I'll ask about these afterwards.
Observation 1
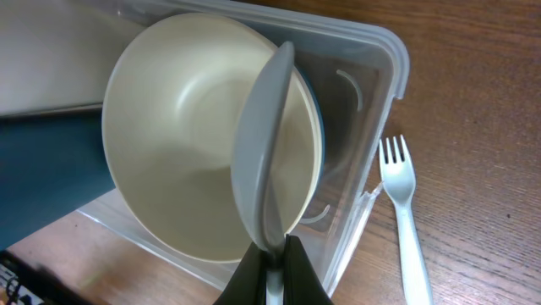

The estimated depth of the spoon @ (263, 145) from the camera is 8.4 centimeters.
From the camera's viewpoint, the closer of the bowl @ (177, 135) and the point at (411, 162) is the point at (411, 162).
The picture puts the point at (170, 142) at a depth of 25.3 centimeters.
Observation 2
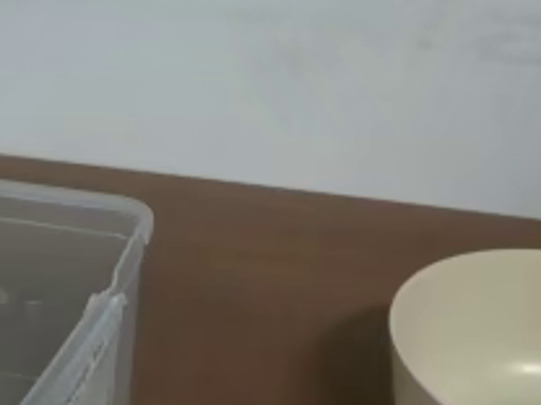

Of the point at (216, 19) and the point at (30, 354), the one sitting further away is the point at (216, 19).
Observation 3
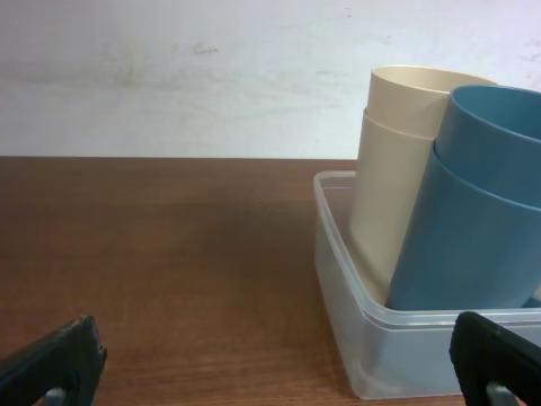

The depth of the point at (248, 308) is 33.3 centimeters.
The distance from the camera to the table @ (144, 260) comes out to 38.6 centimeters.
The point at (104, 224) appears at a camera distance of 43.8 centimeters.
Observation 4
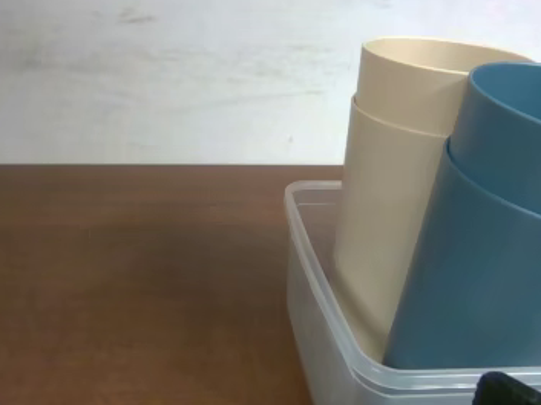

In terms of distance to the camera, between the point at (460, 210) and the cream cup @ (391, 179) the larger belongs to the cream cup @ (391, 179).
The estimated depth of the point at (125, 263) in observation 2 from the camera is 31.4 centimeters.
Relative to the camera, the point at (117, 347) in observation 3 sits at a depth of 29.1 centimeters.
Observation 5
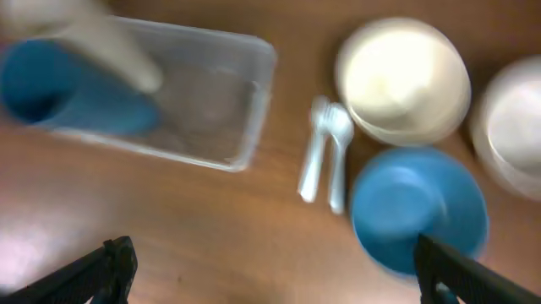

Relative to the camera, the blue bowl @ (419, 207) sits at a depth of 40.8 centimeters.
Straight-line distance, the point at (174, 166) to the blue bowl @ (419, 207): 39.4 centimeters.
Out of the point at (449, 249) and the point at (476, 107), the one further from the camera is the point at (476, 107).
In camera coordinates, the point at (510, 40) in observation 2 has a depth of 57.5 centimeters.
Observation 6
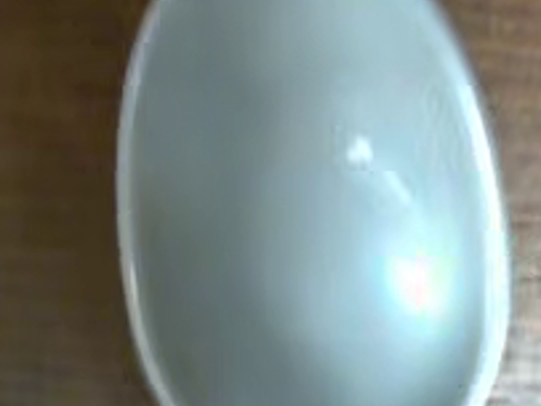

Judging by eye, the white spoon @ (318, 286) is 8.3 centimeters from the camera.
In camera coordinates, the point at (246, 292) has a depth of 8.4 centimeters.
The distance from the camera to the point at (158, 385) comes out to 8.5 centimeters.
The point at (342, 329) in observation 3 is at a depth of 27.7 centimeters.
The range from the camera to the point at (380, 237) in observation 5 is 40.6 centimeters.
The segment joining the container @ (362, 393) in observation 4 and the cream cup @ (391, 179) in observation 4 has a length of 10.9 centimeters.
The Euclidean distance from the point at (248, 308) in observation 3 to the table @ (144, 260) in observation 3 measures 12.8 centimeters.
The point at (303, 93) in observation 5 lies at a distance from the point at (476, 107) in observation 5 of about 27.2 centimeters.
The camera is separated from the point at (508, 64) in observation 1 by 18.9 centimeters.
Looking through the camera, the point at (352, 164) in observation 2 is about 62.5 centimeters away.
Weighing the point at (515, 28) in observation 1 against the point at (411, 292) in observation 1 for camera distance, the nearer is the point at (515, 28) in observation 1.
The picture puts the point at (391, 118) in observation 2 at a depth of 60.6 centimeters.
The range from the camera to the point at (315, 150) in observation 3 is 63.1 centimeters.
